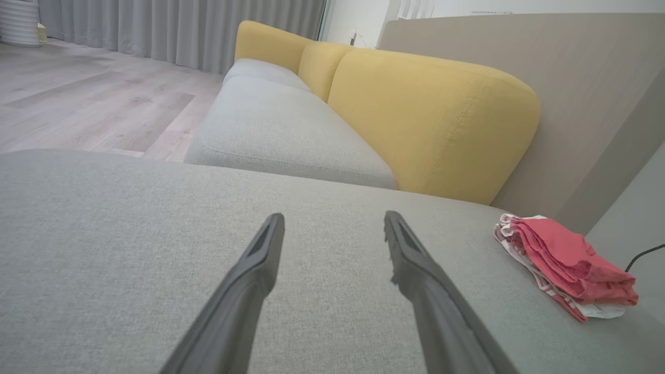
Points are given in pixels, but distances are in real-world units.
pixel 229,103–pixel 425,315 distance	35.9 inches.
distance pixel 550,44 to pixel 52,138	71.8 inches.
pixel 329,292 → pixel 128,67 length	121.8 inches.
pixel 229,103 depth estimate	32.6 inches.
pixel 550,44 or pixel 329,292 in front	Pixel 329,292.
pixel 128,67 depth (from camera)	90.2 inches.
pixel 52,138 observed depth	38.8 inches.
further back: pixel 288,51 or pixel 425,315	Pixel 288,51.
